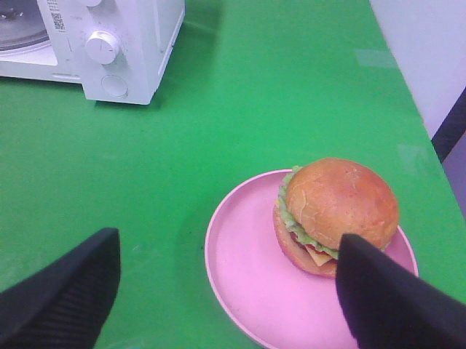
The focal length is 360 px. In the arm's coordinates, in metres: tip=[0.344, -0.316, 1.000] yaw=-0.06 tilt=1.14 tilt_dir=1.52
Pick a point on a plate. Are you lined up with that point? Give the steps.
Plate: at (248, 277)
Spot straight below the gripper: below the picture
Gap right in the picture ≈ 0.020 m
Gap up in the picture ≈ 0.111 m
Picture right, in the arm's axes = (cos(yaw), sin(yaw)) = (cos(-0.06), sin(-0.06)) = (0.998, -0.060)
Picture up, in the arm's axes = (-sin(yaw), cos(yaw)) = (0.060, 0.998)
Move = gap right · picture right + gap up · picture up = 0.020 · (0.998, -0.060) + 0.111 · (0.060, 0.998) = (0.027, 0.110) m
Target = tip + move = (0.344, -0.316) + (0.027, 0.110) = (0.371, -0.206) m
Length of the move = √(0.027² + 0.110²) = 0.113 m
Lined up (within 0.02 m)? 0.113 ≥ 0.02, so no
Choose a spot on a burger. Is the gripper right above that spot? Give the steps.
Burger: at (338, 204)
Spot straight below the gripper: below the picture
Gap right in the picture ≈ 0.093 m
Gap up in the picture ≈ 0.130 m
Picture right, in the arm's axes = (cos(yaw), sin(yaw)) = (cos(-0.06), sin(-0.06)) = (0.998, -0.060)
Picture up, in the arm's axes = (-sin(yaw), cos(yaw)) = (0.060, 0.998)
Move = gap right · picture right + gap up · picture up = 0.093 · (0.998, -0.060) + 0.130 · (0.060, 0.998) = (0.101, 0.124) m
Target = tip + move = (0.344, -0.316) + (0.101, 0.124) = (0.445, -0.192) m
Length of the move = √(0.101² + 0.124²) = 0.160 m
Lined up (within 0.02 m)? 0.160 ≥ 0.02, so no
